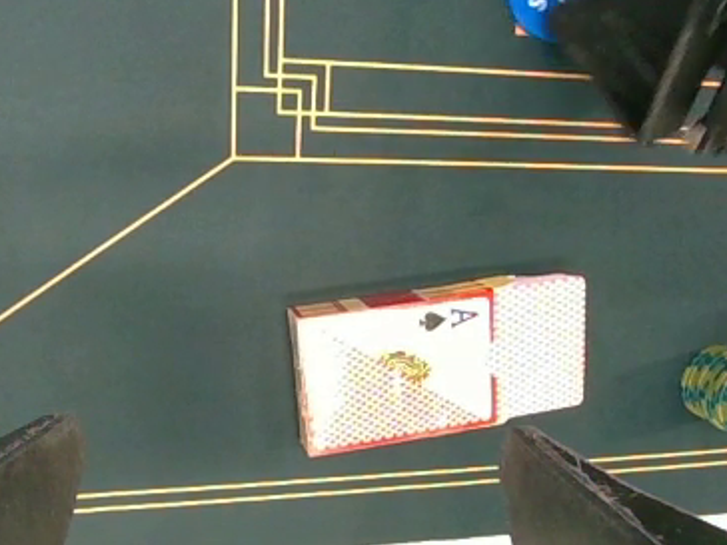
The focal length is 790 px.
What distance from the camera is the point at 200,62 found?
0.321 m

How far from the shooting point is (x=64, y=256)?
0.319 metres

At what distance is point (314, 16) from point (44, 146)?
12.1 centimetres

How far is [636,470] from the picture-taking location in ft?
1.386

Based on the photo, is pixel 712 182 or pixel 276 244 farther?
pixel 712 182

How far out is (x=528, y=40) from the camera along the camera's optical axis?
1.178ft

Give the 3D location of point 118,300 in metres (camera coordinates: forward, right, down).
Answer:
(0.329, -0.104, 0.012)

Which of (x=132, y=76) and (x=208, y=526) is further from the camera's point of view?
(x=208, y=526)

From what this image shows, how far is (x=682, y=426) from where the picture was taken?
0.425m

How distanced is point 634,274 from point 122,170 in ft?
0.813

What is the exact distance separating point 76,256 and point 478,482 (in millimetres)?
224

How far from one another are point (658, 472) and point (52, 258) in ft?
1.077

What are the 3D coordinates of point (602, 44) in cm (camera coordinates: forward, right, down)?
(32.7, 9.4, -8.9)

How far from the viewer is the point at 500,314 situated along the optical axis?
1.176ft

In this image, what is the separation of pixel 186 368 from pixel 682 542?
0.915 ft

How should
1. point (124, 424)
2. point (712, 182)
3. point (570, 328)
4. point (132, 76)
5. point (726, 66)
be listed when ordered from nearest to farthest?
1. point (726, 66)
2. point (132, 76)
3. point (124, 424)
4. point (570, 328)
5. point (712, 182)

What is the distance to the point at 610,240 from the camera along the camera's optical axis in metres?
0.390

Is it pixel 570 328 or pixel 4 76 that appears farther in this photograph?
pixel 570 328

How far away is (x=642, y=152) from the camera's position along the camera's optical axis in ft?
1.265

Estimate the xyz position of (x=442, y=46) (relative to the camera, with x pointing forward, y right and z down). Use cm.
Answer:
(34.8, 3.3, -9.5)

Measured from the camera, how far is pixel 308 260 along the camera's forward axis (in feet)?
1.146

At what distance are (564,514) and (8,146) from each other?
0.270m

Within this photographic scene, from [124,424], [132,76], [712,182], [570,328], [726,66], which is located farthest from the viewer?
[712,182]
